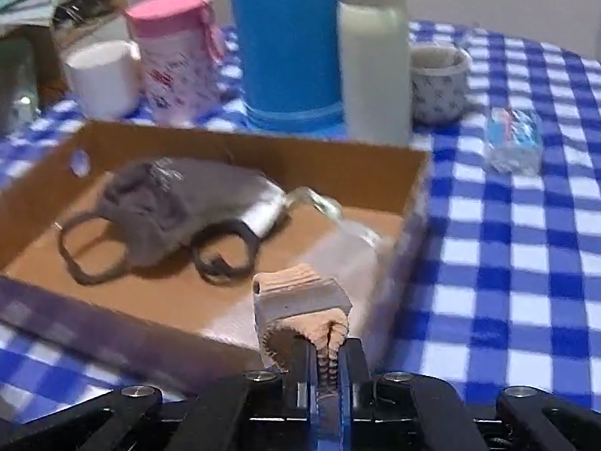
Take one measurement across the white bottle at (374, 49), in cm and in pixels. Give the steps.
Physical size ≈ 6.5 cm
Edges: (339, 51), (409, 48)
Apparent size = sqrt((409 - 339)^2 + (51 - 48)^2) = 70 px
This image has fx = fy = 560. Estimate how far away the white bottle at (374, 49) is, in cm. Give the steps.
Depth = focal length * physical size / apparent size = 560 * 6.5 / 70 = 52.0 cm
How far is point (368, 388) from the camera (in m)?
0.100
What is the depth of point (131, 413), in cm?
8.1
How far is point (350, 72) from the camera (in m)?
0.518
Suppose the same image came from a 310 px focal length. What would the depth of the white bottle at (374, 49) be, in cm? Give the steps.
Depth = focal length * physical size / apparent size = 310 * 6.5 / 70 = 28.8 cm
